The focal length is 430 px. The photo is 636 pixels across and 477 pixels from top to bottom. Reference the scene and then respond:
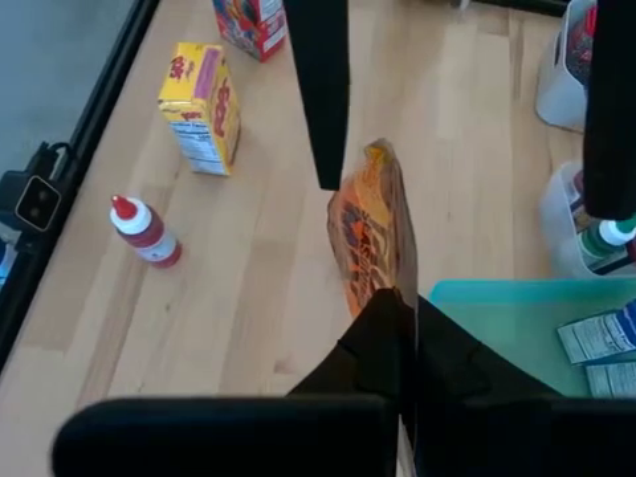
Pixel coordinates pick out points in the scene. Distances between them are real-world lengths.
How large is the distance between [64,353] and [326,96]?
0.430 m

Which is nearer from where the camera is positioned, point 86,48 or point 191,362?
point 191,362

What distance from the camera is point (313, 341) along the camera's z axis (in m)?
0.421

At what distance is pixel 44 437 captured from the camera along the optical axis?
39.0cm

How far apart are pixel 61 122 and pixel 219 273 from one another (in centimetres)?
135.7

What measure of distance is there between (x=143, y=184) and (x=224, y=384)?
9.03 inches

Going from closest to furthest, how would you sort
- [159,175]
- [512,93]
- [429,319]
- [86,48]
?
[429,319] → [159,175] → [512,93] → [86,48]

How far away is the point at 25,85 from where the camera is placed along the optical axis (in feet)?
5.085

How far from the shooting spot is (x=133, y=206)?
0.361 meters

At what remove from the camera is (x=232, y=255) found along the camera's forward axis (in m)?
0.452

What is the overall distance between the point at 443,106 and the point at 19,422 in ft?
1.778

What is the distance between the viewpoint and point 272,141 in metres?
0.503

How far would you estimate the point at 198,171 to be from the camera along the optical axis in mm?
479

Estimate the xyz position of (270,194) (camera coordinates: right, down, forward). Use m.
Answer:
(-0.050, -0.049, 0.478)

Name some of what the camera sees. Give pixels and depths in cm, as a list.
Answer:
- crinkly orange-brown packet [367, 240]: 12.9 cm

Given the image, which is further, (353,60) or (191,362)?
(353,60)

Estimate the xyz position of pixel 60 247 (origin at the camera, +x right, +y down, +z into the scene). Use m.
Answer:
(-0.256, 0.009, 0.454)

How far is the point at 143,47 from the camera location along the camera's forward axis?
551mm
